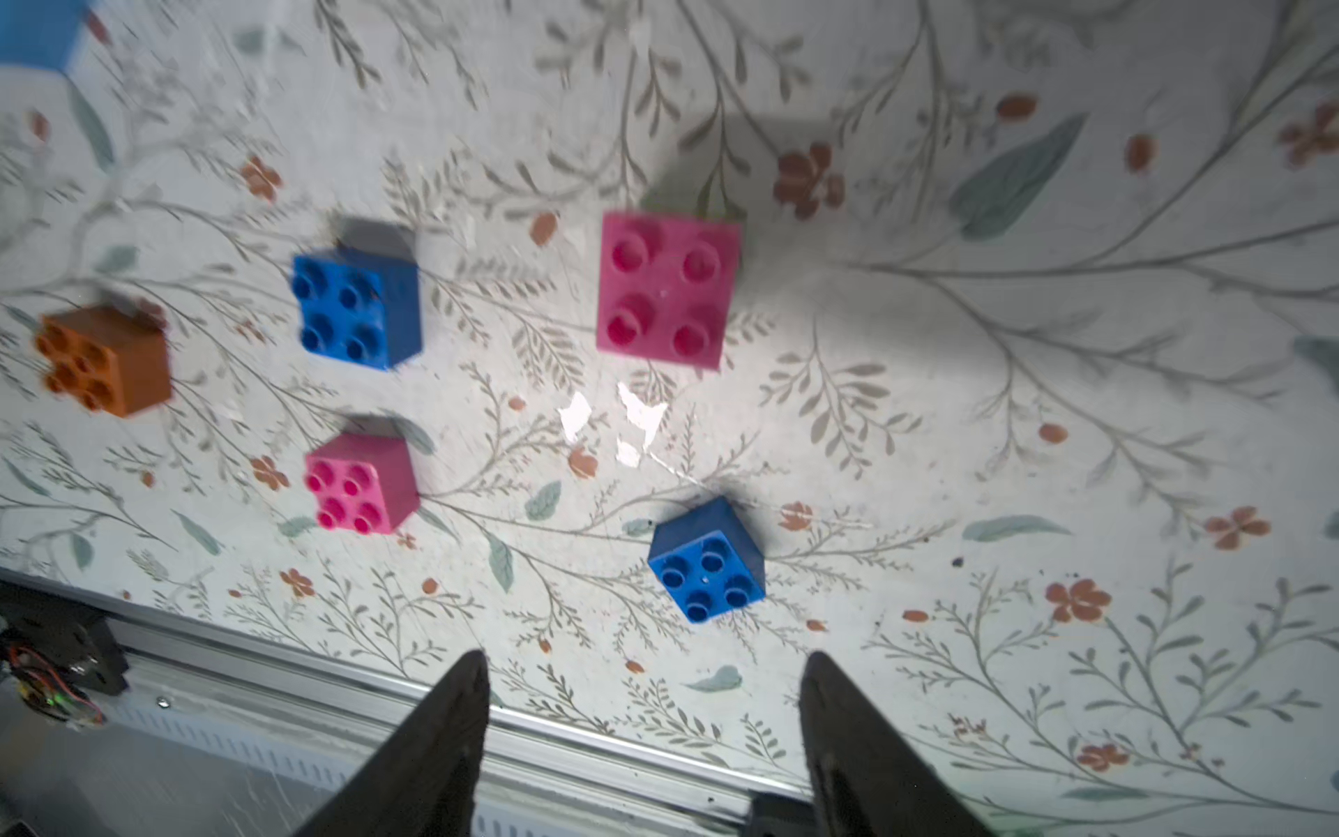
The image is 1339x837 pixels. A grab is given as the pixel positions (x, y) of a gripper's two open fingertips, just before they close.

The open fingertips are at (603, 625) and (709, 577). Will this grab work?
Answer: No

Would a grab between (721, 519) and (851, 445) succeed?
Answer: No

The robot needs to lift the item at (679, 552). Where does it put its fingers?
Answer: [[667, 490], [749, 610]]

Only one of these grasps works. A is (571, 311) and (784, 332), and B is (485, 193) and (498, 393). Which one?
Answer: A

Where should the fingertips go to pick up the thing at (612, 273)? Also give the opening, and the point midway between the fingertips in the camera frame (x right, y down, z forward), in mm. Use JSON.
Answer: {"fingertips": [[586, 260], [774, 289]], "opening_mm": 54, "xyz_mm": [8, -36, 133]}

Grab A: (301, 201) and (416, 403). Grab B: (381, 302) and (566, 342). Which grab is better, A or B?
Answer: A

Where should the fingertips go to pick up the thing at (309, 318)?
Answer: [[341, 178], [398, 412]]

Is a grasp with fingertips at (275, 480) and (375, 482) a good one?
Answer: No

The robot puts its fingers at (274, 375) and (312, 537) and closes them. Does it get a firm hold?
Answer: No

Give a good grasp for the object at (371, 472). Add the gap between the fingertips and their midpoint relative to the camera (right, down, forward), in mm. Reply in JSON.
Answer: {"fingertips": [[351, 386], [388, 552]], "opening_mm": 76, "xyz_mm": [-117, 26, 196]}

